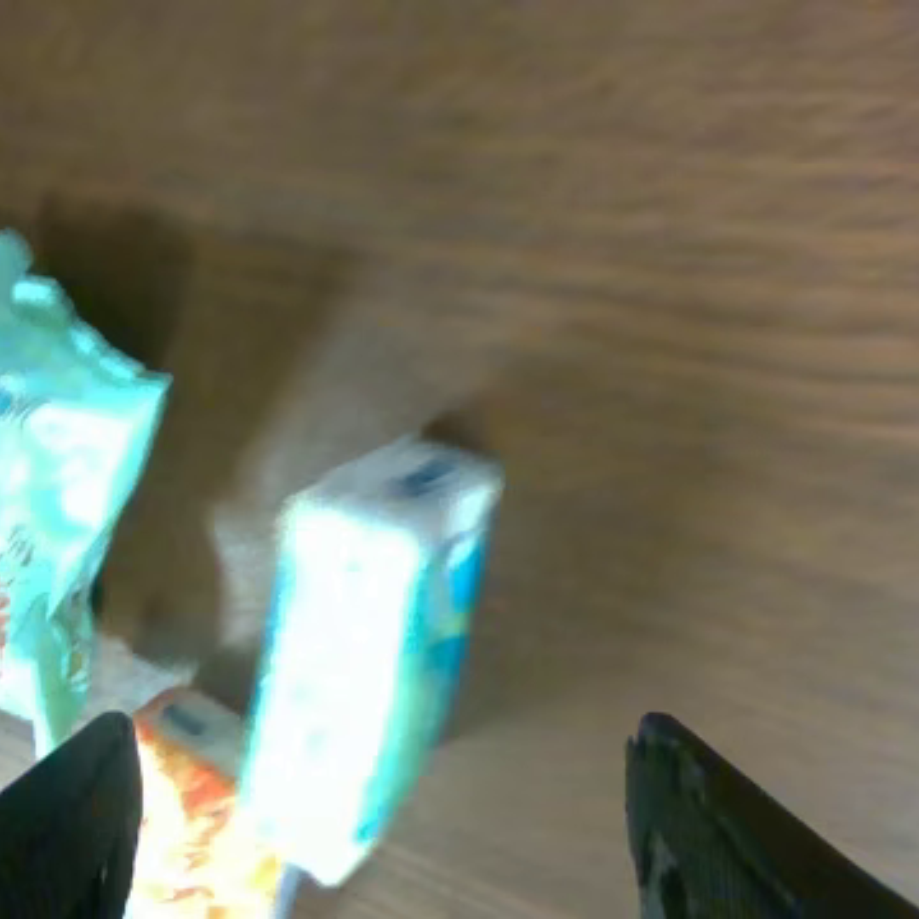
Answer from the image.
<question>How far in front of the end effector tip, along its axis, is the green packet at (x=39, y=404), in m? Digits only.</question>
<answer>0.098</answer>
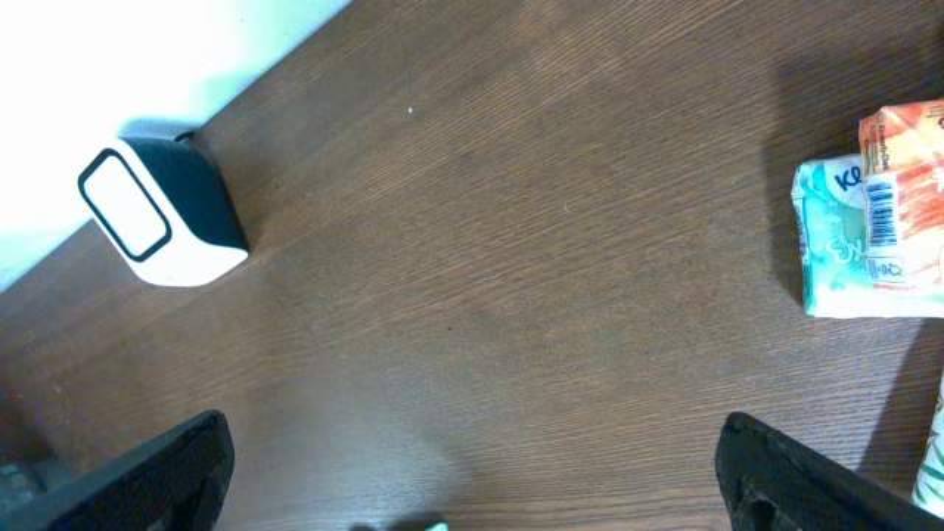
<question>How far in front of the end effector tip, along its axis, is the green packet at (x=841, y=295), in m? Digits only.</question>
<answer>0.123</answer>
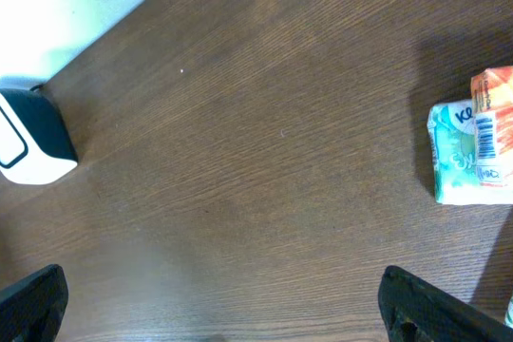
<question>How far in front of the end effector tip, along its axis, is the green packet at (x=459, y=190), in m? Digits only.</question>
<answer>0.123</answer>
